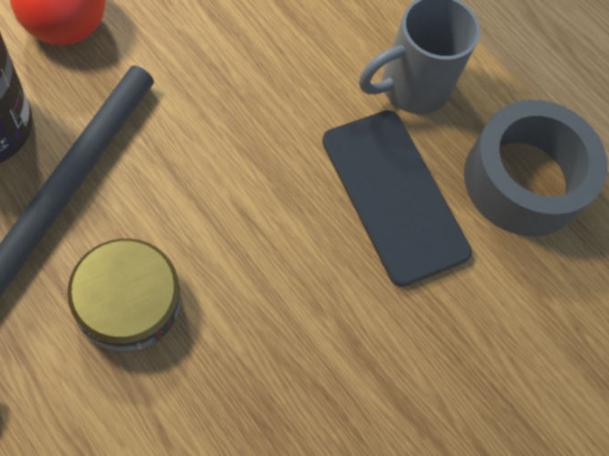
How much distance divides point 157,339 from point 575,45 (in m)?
1.23

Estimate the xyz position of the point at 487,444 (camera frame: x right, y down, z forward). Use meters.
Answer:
(0.141, 0.168, 0.620)

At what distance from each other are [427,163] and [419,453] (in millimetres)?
252

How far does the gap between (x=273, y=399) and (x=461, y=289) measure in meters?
0.18

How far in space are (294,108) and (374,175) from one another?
3.88 inches

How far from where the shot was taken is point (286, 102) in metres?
0.72

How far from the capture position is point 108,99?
67.6 cm

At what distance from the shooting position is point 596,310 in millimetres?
673

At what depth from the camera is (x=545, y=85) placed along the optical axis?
1.52 m

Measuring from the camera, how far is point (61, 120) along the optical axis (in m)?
0.69

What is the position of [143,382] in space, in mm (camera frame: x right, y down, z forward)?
(-124, 119, 610)

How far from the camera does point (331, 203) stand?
2.251 feet

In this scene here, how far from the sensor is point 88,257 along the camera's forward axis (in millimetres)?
607

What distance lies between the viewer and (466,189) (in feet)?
2.31

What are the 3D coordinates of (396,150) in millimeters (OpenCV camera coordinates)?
(81, -68, 704)

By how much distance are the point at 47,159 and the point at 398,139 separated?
30.6 cm

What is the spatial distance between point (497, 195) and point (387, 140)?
109 millimetres

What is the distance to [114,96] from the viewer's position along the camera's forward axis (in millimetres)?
676
